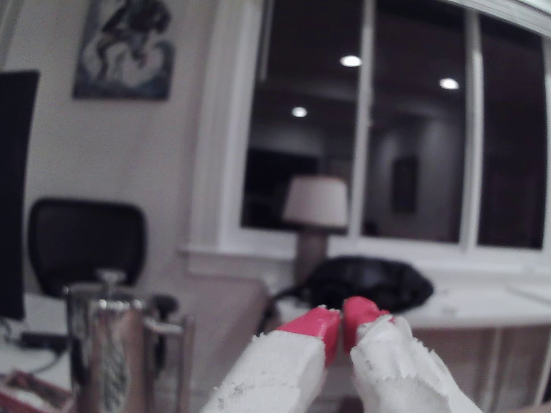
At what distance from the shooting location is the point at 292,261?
1.85 metres

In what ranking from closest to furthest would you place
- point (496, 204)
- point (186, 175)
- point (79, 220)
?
point (79, 220)
point (186, 175)
point (496, 204)

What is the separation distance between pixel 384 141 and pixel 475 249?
64.5cm

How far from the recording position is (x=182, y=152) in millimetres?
1816

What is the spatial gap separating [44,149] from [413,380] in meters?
1.97

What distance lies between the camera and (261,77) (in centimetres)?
183.9

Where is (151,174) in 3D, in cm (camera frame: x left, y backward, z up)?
(48.9, -180.9, 12.7)

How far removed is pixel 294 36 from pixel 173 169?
731 mm

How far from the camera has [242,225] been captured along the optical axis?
1871 mm

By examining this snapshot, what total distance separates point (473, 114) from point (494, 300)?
844mm

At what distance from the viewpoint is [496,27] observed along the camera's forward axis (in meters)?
1.93

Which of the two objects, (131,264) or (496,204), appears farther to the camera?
(496,204)

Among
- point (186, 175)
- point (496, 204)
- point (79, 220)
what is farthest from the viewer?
point (496, 204)

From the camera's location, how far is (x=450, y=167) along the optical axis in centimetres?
195.7

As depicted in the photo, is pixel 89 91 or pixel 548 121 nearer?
pixel 89 91

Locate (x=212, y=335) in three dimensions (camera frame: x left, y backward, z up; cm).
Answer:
(25.9, -184.7, -52.1)

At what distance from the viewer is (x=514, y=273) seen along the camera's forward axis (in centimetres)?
196.2

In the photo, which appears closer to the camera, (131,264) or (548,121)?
(131,264)

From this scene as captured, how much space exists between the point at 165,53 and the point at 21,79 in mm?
1226

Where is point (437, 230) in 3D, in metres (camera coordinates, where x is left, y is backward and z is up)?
(-0.704, -1.968, -0.101)

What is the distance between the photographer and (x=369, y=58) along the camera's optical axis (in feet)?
6.19

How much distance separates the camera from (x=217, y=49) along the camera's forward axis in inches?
69.71

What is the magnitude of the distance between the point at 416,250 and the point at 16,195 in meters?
1.66
